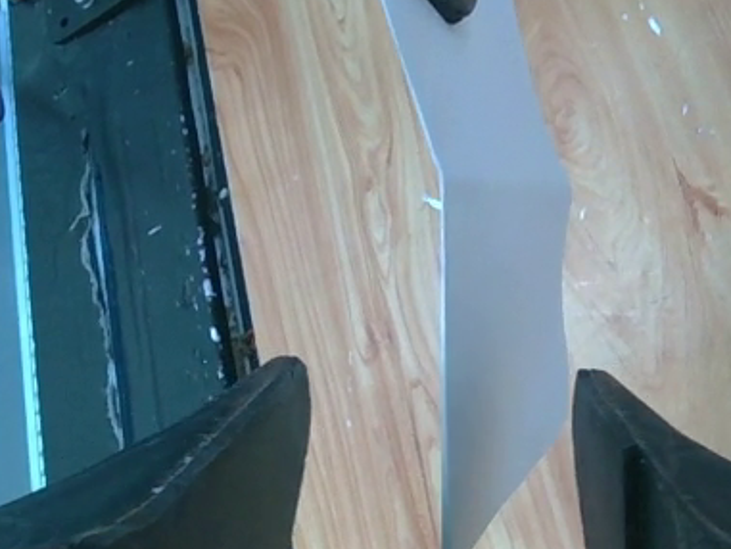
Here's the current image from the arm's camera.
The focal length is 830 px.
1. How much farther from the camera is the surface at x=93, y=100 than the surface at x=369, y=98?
9.9cm
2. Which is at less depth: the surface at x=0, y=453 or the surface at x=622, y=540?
The surface at x=622, y=540
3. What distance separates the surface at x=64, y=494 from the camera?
9.1cm
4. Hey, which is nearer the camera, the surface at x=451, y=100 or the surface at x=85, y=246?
The surface at x=451, y=100
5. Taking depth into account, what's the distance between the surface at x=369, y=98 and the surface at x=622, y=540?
30.5cm
